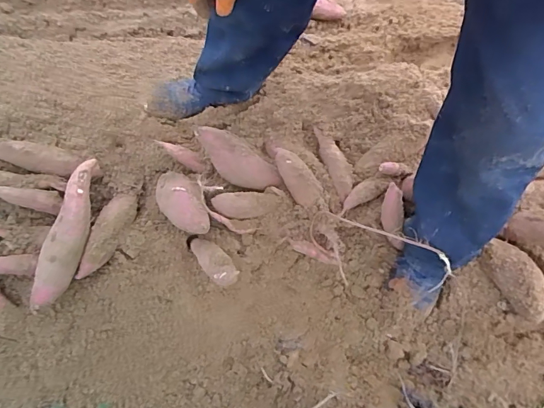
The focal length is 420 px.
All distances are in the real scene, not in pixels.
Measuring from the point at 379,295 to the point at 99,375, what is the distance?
0.569 metres

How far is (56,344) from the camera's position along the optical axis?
79.7 cm

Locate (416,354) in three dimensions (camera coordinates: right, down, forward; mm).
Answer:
(265, 279, 802)

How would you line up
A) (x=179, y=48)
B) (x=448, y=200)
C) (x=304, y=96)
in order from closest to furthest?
(x=448, y=200)
(x=304, y=96)
(x=179, y=48)

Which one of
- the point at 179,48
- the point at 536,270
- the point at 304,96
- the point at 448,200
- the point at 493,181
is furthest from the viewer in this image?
the point at 179,48

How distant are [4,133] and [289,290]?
0.652 m

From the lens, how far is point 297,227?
84.4cm

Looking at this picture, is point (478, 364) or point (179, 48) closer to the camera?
point (478, 364)

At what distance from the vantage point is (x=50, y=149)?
2.807ft

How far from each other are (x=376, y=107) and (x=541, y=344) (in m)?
0.566

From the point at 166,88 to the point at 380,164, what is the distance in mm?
515

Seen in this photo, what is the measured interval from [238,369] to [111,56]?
83.8cm

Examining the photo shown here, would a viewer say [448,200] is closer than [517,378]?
Yes

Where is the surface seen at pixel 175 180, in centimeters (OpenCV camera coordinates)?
(-18.9, -4.7, 81.7)

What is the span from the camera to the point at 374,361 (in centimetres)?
82.0

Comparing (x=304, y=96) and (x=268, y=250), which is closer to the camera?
(x=268, y=250)

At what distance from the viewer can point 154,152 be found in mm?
909

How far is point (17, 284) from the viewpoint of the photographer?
2.694 ft

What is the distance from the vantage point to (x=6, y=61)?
954mm

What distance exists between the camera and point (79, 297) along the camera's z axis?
82.1cm

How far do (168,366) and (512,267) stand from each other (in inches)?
26.51

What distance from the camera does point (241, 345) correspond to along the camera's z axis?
788 millimetres

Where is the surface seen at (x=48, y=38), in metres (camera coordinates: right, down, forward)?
(-0.601, -0.444, 1.100)
